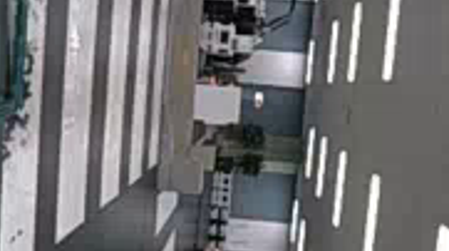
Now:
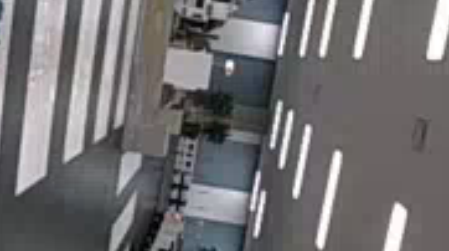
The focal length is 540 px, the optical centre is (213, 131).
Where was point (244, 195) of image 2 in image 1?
[283, 226]
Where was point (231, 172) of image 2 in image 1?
[269, 204]
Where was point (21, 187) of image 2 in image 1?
[60, 235]
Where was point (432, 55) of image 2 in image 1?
out of view
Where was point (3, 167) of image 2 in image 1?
[42, 217]
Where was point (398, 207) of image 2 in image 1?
[444, 230]
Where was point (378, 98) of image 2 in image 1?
[412, 119]
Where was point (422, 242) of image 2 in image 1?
out of view
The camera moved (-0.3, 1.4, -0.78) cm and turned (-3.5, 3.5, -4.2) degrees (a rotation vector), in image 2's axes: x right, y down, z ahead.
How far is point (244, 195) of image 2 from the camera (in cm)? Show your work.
Same point in image 1: (283, 226)
Lens distortion: small
Without the rotation = (283, 226) rotated by (3.5, -3.5, 4.2) degrees = (243, 195)
Shift in x = 243 - 244 = -1 px, too small to triangulate
Estimated depth ≈ 1356.7 cm
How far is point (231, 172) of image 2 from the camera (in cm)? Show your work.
Same point in image 1: (269, 204)
Lens distortion: small
Without the rotation = (269, 204) rotated by (3.5, -3.5, 4.2) degrees = (231, 173)
Shift in y = 173 - 172 = 1 px, too small to triangulate
Estimated depth ≈ 1360.5 cm
